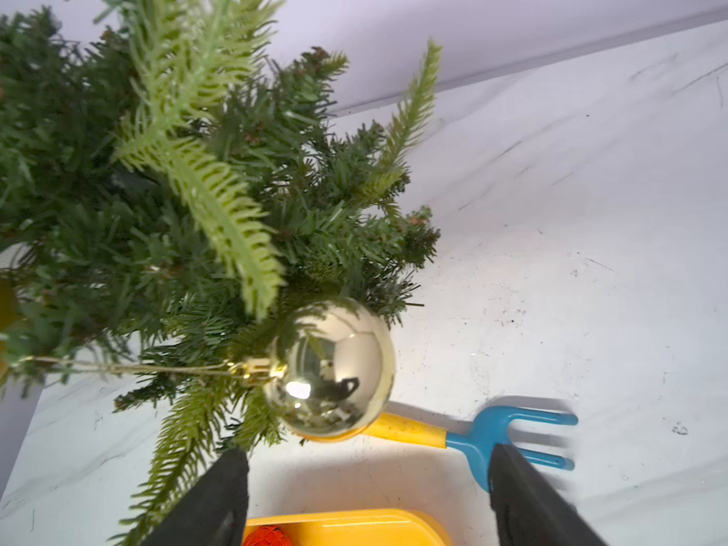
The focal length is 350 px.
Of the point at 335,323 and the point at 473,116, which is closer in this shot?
the point at 335,323

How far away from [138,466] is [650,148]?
2.406 ft

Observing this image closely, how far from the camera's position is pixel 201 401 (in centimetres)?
16.7

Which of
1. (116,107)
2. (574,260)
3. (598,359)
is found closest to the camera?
(116,107)

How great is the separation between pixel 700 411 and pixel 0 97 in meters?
0.453

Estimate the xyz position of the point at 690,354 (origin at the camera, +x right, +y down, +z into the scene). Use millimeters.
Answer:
(283, 66, 299)

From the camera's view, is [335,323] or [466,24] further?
[466,24]

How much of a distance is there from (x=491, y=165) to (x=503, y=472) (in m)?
0.407

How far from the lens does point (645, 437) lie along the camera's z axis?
29.2cm

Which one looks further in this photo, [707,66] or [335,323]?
[707,66]

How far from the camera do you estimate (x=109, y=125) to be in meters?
0.135

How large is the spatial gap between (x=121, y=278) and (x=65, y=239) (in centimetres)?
2.2

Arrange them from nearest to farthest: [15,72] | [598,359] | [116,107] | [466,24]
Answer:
[15,72] < [116,107] < [598,359] < [466,24]

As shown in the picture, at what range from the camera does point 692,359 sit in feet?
0.976

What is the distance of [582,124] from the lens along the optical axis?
40.6 centimetres

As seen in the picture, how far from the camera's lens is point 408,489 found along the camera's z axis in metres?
0.348

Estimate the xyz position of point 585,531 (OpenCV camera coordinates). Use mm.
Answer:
(42, 46, 66)

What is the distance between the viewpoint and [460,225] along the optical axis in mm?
422

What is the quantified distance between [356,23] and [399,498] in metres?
0.543

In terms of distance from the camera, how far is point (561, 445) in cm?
31.3

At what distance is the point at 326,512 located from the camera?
33.8 centimetres

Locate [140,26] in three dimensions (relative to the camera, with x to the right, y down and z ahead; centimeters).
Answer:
(-6.9, -7.1, 10.7)

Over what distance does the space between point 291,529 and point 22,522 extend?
1.560 feet
